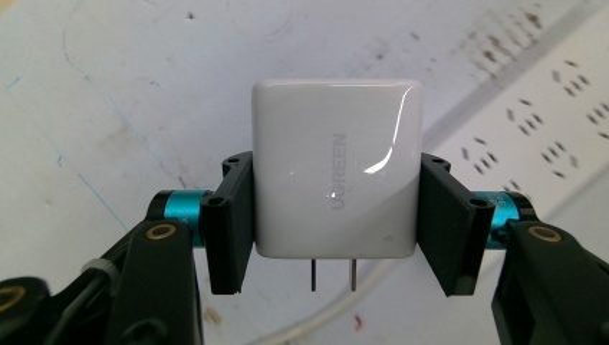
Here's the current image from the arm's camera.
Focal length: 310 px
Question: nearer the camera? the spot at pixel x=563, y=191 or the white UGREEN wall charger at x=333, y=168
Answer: The white UGREEN wall charger at x=333, y=168.

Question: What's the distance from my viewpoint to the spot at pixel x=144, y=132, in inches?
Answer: 9 inches.

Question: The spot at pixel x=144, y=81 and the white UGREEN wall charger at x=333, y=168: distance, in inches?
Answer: 8 inches.

